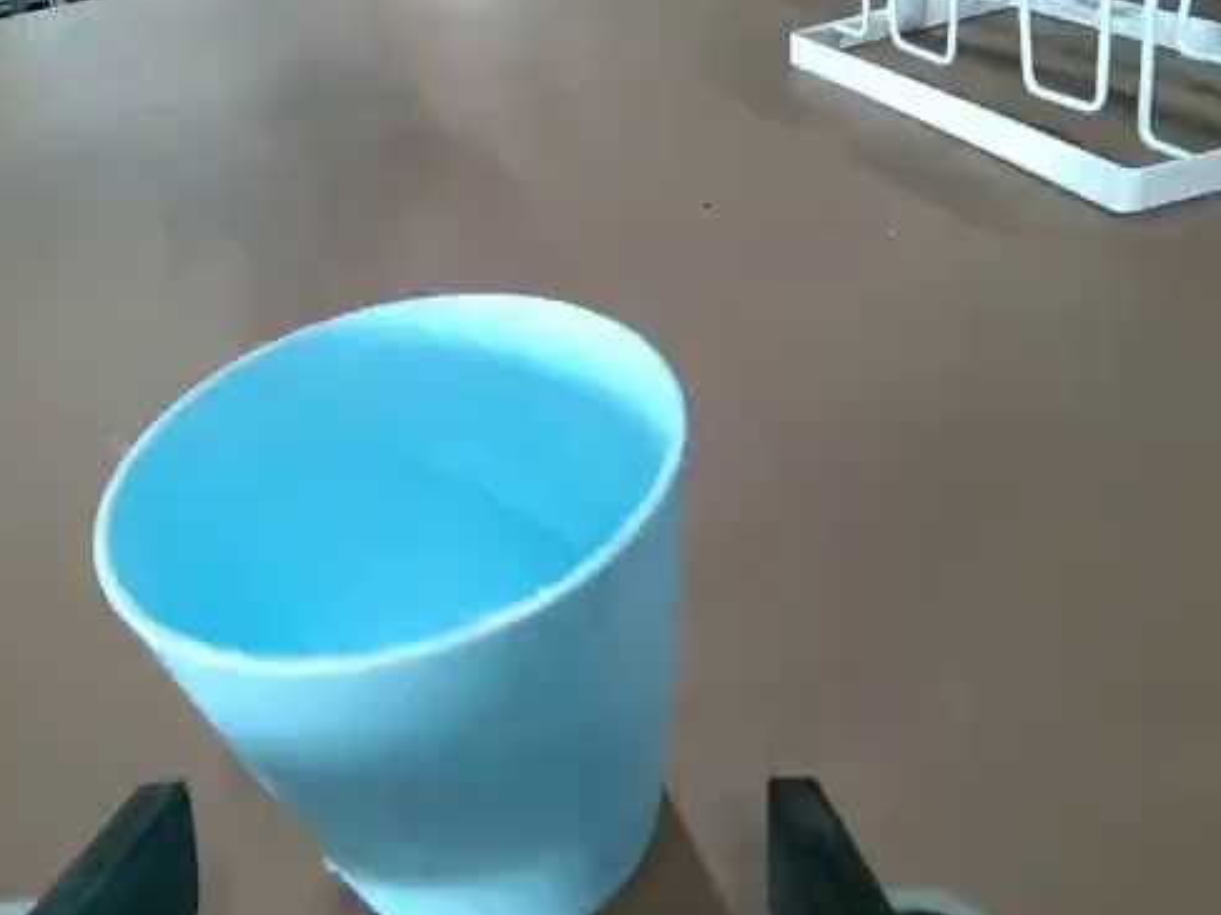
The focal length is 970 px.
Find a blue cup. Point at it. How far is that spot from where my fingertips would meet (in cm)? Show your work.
Where the fingertips would meet: at (489, 785), depth: about 15.6 cm
Blue cup: at (392, 542), depth: about 17.1 cm
Forward = object depth - fingertip depth = 17.1 - 15.6 = 1.5 cm
Right of the fingertips: about -1.8 cm
Down from the fingertips: about -3.8 cm
Distance = sqrt(forward^2 + right^2 + down^2) = sqrt(1.5^2 + (-1.8)^2 + (-3.8)^2) = 4.5 cm
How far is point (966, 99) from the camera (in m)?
0.396
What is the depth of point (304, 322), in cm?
34.6
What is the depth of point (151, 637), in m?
0.110
